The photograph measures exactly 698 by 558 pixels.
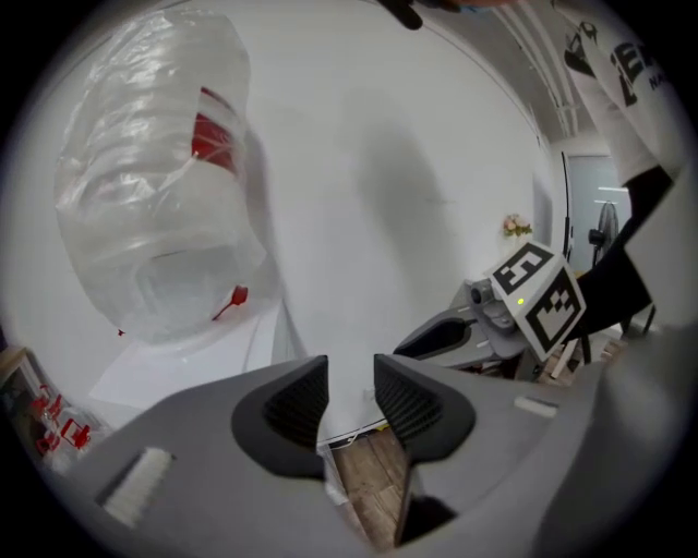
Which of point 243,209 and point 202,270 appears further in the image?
point 243,209

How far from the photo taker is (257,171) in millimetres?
279

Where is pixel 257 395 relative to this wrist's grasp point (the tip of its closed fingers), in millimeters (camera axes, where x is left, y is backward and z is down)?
(43, 61, -9)

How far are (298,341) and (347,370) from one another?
197 millimetres

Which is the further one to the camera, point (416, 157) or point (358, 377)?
point (358, 377)

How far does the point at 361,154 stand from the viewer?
1.142 feet

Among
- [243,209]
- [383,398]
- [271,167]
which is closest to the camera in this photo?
[383,398]

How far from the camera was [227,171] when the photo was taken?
14.7 centimetres

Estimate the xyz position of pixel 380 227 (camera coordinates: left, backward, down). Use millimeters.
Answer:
(-73, -410, -131)

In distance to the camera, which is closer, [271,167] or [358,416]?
[271,167]

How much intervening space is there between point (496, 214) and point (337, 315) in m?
0.874

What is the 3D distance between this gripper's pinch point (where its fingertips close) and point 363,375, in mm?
489

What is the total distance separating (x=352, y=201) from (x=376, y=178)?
93 millimetres

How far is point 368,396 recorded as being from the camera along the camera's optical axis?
546mm

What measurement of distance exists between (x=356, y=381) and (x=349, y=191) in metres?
0.582

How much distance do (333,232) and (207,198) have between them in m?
0.265

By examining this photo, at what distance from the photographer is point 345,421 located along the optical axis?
21.49 inches

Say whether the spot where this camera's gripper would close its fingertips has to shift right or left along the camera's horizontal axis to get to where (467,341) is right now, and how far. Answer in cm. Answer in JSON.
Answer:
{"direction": "right", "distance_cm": 10.6}

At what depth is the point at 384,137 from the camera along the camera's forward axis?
0.355 m

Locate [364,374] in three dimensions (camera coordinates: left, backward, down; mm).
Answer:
(-45, -510, 331)

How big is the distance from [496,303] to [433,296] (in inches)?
17.45

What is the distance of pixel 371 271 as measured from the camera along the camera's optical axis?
0.429 metres

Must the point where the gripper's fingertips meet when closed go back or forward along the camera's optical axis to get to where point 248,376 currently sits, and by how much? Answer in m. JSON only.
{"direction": "back", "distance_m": 0.049}

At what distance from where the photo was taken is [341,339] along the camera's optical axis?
0.444 m

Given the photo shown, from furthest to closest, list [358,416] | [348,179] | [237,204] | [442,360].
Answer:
[358,416], [348,179], [237,204], [442,360]

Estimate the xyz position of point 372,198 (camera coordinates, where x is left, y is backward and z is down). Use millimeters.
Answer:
(-52, -385, -198)

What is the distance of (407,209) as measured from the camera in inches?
16.80
